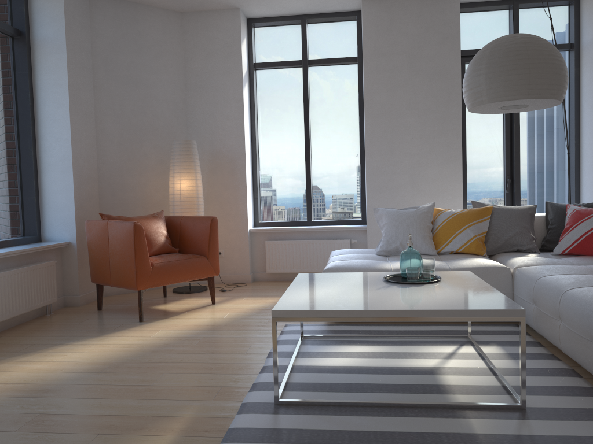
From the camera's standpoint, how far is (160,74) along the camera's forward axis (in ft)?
18.0

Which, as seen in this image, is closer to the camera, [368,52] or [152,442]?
[152,442]

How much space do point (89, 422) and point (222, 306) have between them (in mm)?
2331

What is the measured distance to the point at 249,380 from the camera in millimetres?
2675

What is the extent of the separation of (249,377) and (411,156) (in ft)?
11.2

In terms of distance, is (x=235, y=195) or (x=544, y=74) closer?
(x=544, y=74)

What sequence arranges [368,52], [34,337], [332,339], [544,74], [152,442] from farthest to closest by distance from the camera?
1. [368,52]
2. [34,337]
3. [332,339]
4. [544,74]
5. [152,442]

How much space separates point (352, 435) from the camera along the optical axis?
2.00 meters

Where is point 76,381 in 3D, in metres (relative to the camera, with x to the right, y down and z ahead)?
(-1.17, 0.85, 2.74)

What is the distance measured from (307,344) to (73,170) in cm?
283

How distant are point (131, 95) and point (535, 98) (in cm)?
392

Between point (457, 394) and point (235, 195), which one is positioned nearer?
point (457, 394)

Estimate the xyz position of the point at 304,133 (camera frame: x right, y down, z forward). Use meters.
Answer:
(0.10, -1.01, 5.87)

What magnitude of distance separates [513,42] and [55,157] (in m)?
3.87

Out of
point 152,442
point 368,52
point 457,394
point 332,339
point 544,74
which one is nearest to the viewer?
point 152,442

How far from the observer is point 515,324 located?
11.7ft

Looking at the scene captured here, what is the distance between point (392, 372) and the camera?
2.69 meters

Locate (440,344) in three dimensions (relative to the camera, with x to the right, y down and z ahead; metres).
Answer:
(0.88, 0.75, 3.15)

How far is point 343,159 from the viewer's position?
596cm

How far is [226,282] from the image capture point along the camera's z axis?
5713 mm

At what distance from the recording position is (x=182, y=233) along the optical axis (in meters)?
4.74

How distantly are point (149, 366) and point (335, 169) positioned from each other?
11.8 ft

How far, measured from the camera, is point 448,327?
3.55 meters
